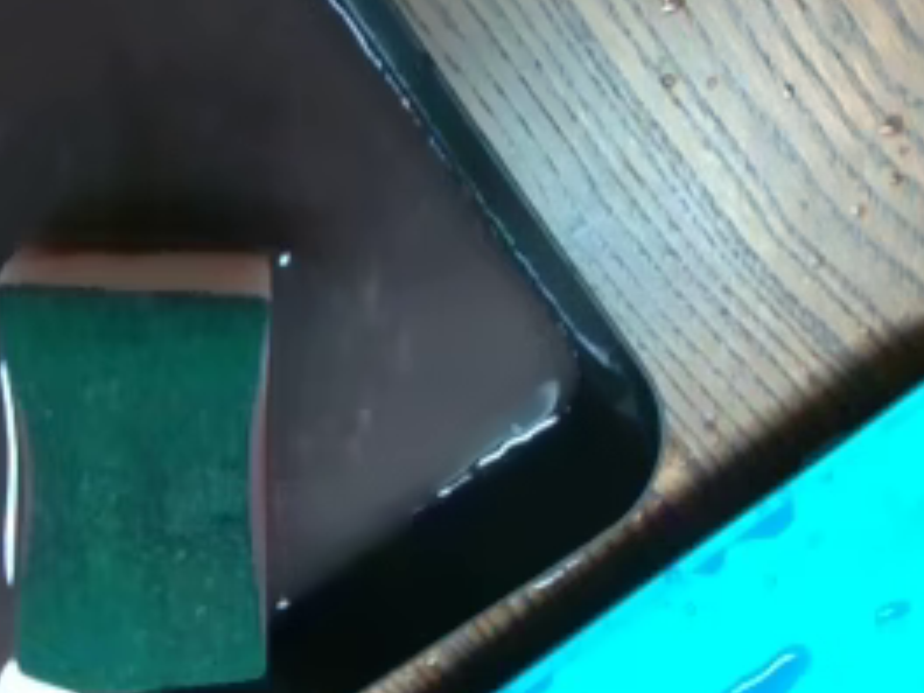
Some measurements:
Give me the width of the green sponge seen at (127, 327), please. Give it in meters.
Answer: 0.047
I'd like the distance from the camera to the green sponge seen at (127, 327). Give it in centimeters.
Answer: 22.1
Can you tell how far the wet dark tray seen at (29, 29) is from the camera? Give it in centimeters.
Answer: 23.3
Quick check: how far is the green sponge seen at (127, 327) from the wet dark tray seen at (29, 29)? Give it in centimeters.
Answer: 6.6
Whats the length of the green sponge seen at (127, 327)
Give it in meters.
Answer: 0.093
